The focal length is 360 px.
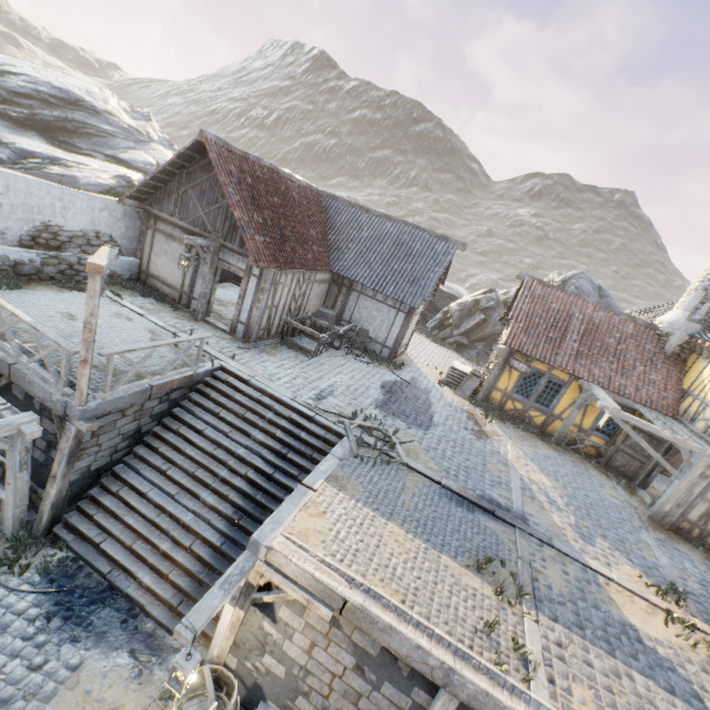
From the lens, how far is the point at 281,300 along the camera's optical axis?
13.4m

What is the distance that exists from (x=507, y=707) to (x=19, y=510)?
31.0 ft

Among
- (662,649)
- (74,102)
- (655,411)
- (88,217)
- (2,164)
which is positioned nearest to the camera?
(662,649)

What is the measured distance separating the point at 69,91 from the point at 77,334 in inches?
853

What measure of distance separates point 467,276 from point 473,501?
55.1 metres

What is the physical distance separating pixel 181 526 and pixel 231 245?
842 cm

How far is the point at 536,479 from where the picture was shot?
1131cm

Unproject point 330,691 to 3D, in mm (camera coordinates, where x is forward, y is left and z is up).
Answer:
(5941, 418, -5635)

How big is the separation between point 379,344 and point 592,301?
9333mm

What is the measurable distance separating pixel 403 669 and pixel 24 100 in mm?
30119

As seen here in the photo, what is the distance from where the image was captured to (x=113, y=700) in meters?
5.96

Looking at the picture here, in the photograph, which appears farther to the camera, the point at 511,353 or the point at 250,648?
the point at 511,353

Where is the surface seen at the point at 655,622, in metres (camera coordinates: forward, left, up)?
(7.43, -6.28, -5.61)

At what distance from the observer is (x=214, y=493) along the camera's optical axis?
8.66m

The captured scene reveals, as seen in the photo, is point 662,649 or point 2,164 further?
point 2,164

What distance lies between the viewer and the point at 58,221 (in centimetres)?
1156

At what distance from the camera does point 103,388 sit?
742 centimetres

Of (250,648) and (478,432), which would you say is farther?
(478,432)

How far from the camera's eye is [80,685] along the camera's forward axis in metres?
5.98

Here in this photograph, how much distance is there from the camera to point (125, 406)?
8.21 m

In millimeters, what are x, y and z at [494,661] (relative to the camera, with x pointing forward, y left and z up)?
(5473, -2146, -4729)

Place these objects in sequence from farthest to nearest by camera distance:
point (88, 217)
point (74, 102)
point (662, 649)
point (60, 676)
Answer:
point (74, 102) → point (88, 217) → point (662, 649) → point (60, 676)

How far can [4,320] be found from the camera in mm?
7492
